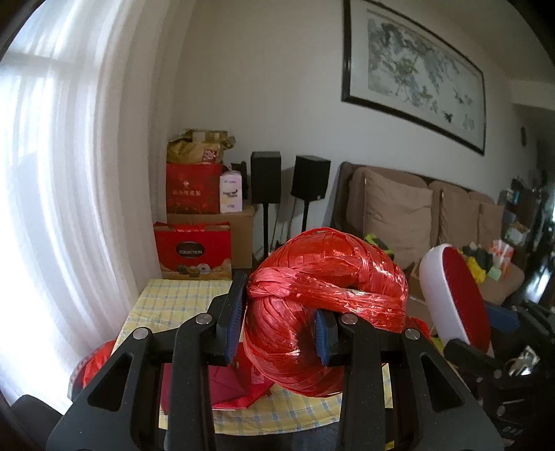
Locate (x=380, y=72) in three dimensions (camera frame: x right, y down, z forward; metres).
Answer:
(0.702, -1.010, 1.043)

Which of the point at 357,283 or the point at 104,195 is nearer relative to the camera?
the point at 357,283

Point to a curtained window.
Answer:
(52,173)

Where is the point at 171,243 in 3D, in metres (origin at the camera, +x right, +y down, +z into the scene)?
(-0.407, 0.078, 0.762)

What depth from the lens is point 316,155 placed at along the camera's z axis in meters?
1.233

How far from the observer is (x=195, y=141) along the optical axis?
0.821m

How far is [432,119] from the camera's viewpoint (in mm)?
1178

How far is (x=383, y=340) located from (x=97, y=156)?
1.888 ft

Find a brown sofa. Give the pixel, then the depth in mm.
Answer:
(399, 208), 1048 mm

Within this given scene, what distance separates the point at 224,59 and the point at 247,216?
3.013 feet

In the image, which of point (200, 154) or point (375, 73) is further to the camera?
point (375, 73)

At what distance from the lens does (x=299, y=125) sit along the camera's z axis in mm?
1154

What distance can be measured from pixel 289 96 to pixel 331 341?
4.187ft

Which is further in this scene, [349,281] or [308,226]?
[308,226]

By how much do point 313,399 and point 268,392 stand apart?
8.1cm

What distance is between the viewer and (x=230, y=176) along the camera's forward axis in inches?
34.15

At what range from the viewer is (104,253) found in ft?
1.364

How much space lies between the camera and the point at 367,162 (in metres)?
1.271

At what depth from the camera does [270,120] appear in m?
1.123
